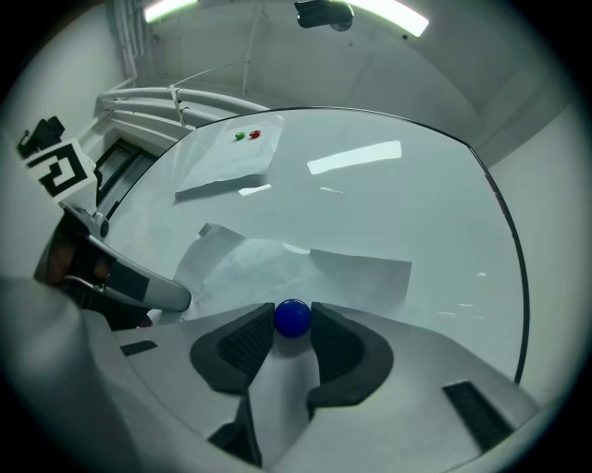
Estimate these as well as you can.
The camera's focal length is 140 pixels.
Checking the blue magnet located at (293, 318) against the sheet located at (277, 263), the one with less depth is the blue magnet.
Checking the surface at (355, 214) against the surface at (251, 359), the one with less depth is the surface at (251, 359).
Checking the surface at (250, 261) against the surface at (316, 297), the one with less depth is the surface at (316, 297).
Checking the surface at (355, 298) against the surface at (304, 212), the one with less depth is the surface at (355, 298).
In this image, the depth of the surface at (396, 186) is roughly 15.4 centimetres.
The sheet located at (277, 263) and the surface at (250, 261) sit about 2.7 centimetres from each other.
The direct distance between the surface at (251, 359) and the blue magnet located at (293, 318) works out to 4.2 centimetres.
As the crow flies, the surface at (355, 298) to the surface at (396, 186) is 15.1 centimetres.
